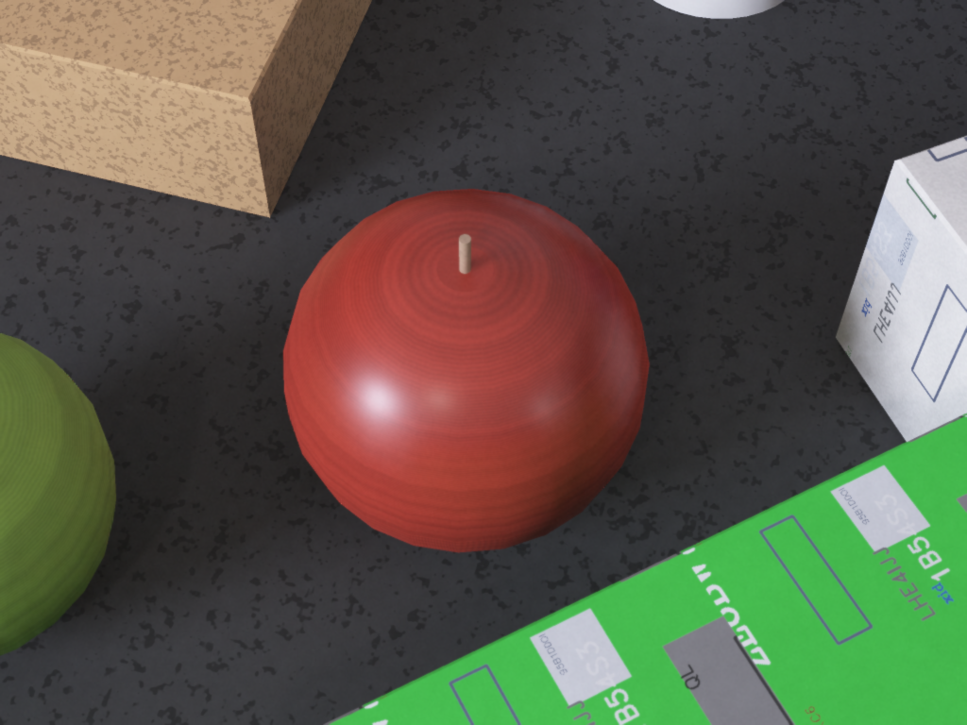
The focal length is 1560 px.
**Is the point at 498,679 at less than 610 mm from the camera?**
Yes

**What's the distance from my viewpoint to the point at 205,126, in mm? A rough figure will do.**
Approximately 412 mm

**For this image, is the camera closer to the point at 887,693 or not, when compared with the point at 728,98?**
Yes

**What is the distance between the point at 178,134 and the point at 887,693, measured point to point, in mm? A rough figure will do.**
Approximately 236 mm

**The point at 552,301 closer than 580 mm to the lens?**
Yes

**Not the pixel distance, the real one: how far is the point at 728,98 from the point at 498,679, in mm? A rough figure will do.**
Approximately 231 mm

